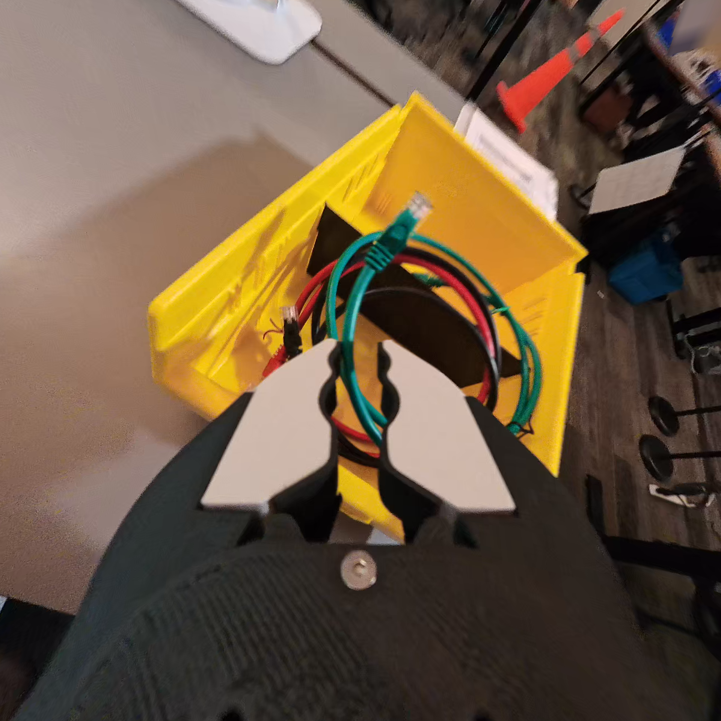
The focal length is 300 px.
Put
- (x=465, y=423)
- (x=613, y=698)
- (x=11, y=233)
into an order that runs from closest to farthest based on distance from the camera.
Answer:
(x=613, y=698) → (x=465, y=423) → (x=11, y=233)

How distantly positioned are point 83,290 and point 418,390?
23.0 centimetres

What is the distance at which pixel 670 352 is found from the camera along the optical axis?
2.161m

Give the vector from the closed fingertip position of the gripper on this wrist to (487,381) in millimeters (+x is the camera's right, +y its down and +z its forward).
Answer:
(92, 22, 72)

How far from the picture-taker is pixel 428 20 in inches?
94.37

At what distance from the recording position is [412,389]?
0.323ft

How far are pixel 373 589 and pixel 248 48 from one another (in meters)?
0.499

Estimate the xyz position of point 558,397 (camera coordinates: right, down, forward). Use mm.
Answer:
(132, 24, 201)

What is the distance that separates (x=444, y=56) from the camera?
229.4 cm

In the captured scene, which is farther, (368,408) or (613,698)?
(368,408)

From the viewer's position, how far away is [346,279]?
0.799 ft

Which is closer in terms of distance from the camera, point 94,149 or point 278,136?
point 94,149

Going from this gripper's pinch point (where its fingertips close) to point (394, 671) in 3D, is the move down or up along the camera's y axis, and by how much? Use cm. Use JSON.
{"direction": "down", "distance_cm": 4.9}

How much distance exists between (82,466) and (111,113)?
278 mm

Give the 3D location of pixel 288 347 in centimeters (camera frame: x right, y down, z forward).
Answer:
(-4.4, -0.8, 18.7)

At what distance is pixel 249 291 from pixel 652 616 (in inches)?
76.15

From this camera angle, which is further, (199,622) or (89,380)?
(89,380)

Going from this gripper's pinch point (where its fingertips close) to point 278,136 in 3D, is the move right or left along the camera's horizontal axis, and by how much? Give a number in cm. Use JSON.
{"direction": "left", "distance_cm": 8.5}

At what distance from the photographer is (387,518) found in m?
0.176

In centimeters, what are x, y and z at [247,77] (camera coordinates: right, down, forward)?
(-12.2, -30.7, 32.8)

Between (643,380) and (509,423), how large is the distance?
2.361 metres

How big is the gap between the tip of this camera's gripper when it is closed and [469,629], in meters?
0.113

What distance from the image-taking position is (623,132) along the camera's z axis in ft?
10.972

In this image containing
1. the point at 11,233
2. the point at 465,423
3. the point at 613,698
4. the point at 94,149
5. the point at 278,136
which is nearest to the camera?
the point at 613,698

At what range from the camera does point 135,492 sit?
0.573ft

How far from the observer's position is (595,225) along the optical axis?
2133 millimetres

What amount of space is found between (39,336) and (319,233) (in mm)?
186
